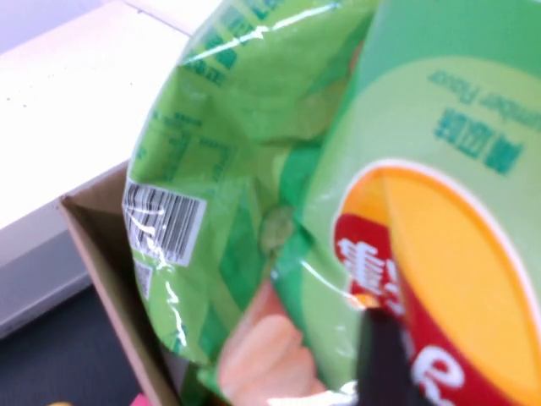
Query: I want the one farther from the camera, point (410,139) or point (335,246).
Result: Point (335,246).
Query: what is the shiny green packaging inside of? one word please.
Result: box
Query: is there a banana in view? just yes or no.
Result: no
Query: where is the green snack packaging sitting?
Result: it's in an open cardboard box, with a white surface beside it.
Query: How much farther off is point (262,68) than point (428,101)? Roughly is fine.
Result: ~8 centimetres.
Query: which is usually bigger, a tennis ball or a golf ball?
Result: a tennis ball
Query: Please tell me the depth of the spot seen at (279,169) as seen from the camera. Roughly is fine.
Result: ~21 centimetres.
Query: Tell me how much more distant point (106,213) is than point (507,156). Roughly is fine.
Result: ~22 centimetres.
